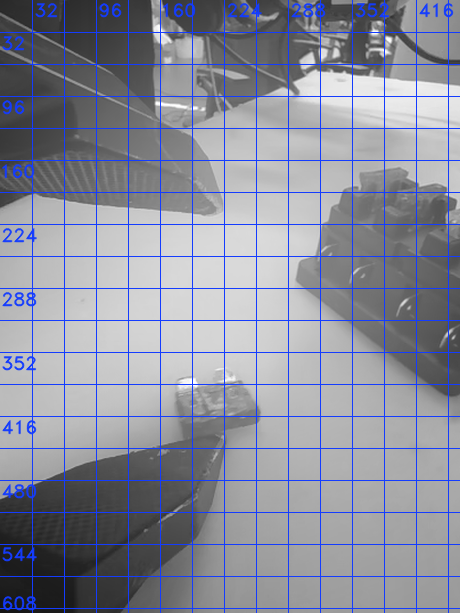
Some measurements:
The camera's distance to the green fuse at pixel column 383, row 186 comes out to 14 cm.
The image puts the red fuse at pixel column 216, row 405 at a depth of 11 cm.
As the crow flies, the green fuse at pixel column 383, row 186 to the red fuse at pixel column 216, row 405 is 9 cm.
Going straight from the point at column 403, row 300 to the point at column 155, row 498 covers 9 cm.
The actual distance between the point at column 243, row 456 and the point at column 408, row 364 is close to 6 cm.
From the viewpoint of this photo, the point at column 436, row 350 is 12 cm away.
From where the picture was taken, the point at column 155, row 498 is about 8 cm away.
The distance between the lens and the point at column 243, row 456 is 10 cm.
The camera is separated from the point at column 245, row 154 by 27 cm.
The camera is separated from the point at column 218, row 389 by 11 cm.
